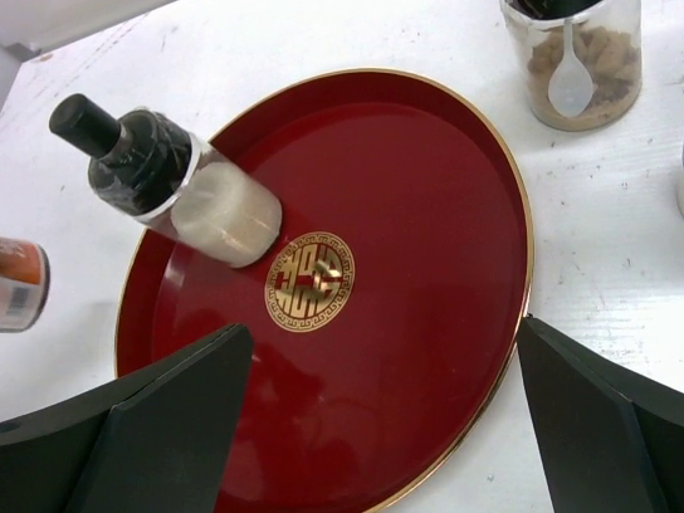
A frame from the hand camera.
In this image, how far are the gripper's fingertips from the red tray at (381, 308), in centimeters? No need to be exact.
The fingertips are 15 centimetres from the red tray at (381, 308).
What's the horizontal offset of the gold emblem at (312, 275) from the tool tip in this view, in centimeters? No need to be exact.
5 centimetres to the left, more or less.
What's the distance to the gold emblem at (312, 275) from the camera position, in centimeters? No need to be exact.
That's 33 centimetres.
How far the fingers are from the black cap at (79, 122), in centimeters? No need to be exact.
It's 20 centimetres.
